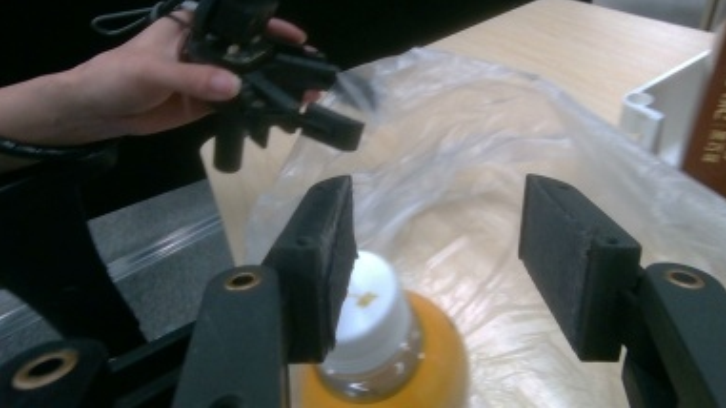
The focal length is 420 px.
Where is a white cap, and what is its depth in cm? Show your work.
Location: (376, 313)
Edge pixels: (356, 372), (391, 267)
Span in pixels = √((391 - 356)² + (372 - 267)²) = 111 px
Real span ≈ 2.9 cm
Distance from the camera = focal length × real span / span in pixels = 420 × 2.9 / 111 = 11.0 cm
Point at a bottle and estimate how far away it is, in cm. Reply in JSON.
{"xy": [395, 365], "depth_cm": 11.4}
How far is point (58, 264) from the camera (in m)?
0.402
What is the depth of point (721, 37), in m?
0.227
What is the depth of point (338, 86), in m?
0.322
